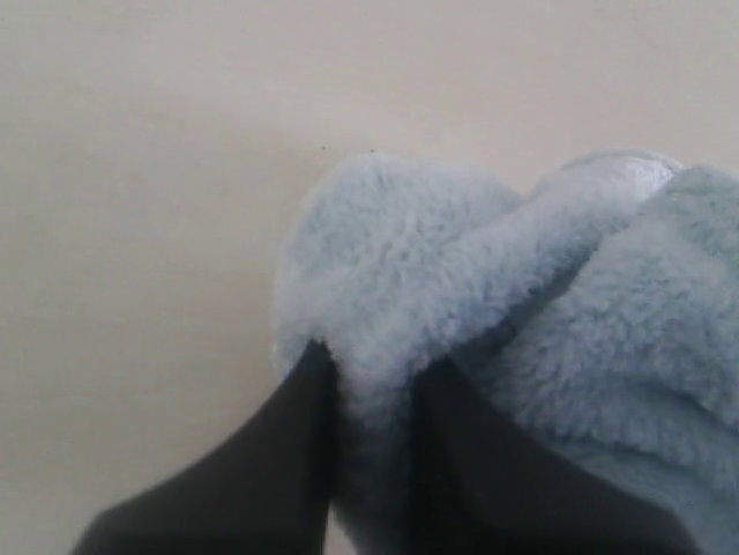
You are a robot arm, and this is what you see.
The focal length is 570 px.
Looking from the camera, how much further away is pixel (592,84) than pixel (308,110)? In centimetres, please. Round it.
8
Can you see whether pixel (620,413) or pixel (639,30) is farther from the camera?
pixel (639,30)
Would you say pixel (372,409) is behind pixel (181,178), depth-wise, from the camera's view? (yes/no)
no
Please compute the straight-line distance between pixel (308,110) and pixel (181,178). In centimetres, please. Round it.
6
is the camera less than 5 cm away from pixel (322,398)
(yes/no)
no
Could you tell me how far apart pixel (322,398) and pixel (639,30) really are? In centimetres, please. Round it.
36
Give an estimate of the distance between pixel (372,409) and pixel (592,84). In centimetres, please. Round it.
29
